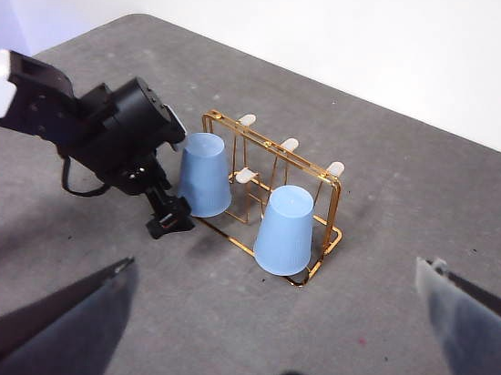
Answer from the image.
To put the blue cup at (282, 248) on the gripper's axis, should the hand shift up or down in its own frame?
Go down.
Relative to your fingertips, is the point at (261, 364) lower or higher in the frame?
In the frame, the point at (261, 364) appears lower than the fingertips.
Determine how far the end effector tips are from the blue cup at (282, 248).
Approximately 15.6 inches.
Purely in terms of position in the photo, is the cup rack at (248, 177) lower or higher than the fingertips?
The cup rack at (248, 177) is higher in the photo.
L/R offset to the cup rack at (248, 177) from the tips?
Maybe 2.0 inches to the left.
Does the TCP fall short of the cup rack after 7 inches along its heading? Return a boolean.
true
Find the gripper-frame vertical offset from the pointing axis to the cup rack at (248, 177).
The gripper should go 4.5 inches down.
